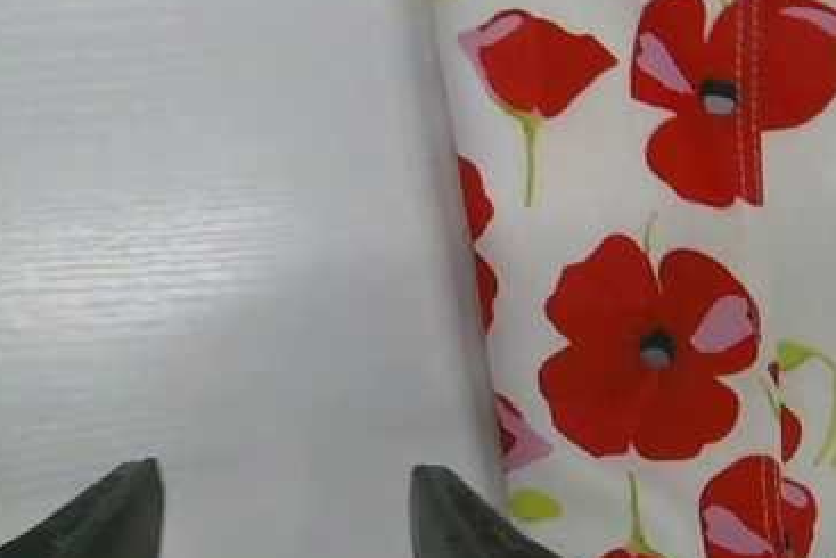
fingertip approach distance the skirt at x=746, y=167 = 10 cm.
the skirt at x=746, y=167 lateral offset from jaws = 12 cm to the right.
